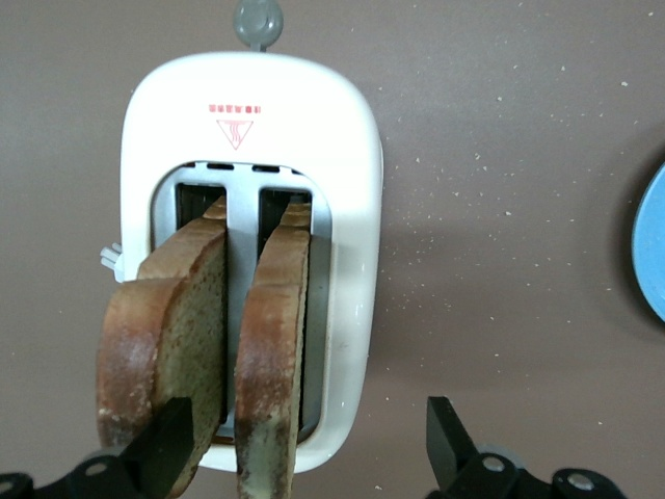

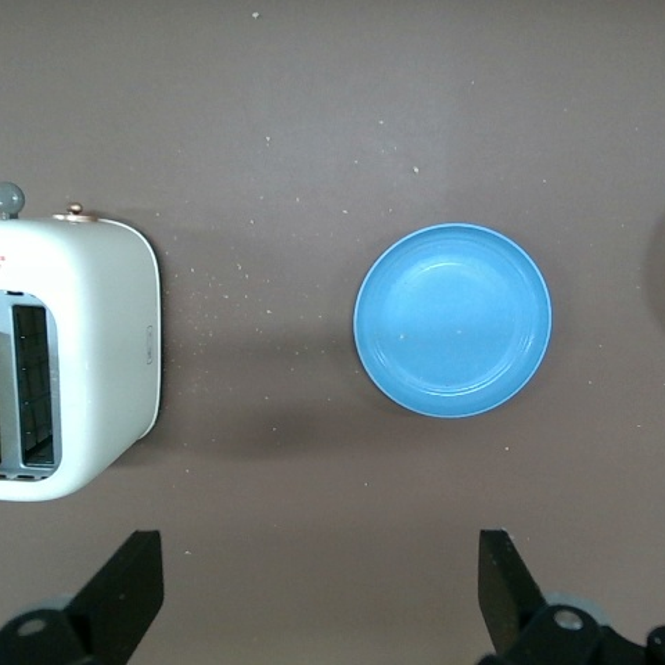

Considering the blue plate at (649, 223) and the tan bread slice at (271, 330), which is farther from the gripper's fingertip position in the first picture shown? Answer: the blue plate
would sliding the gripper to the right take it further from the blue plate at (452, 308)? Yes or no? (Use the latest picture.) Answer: no
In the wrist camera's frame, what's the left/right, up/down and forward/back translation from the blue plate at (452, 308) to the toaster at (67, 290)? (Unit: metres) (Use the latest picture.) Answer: left by 0.312 metres, up by 0.005 metres, back by 0.160 metres
